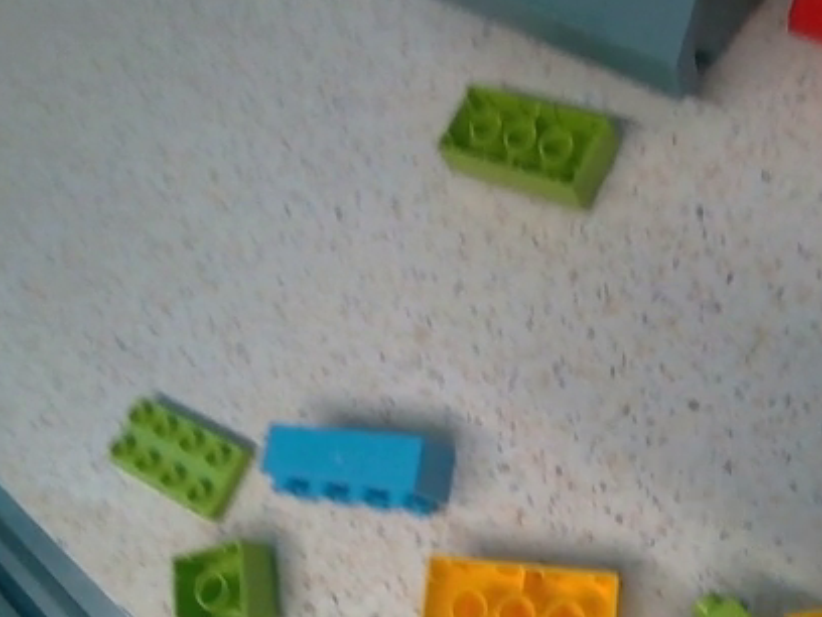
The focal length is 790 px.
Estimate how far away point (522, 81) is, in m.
0.340
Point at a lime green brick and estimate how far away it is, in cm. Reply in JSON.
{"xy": [544, 150], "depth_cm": 30.1}
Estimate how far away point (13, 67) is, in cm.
47.8
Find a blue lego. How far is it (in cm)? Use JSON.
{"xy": [377, 468], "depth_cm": 27.0}
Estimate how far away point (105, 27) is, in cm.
45.7
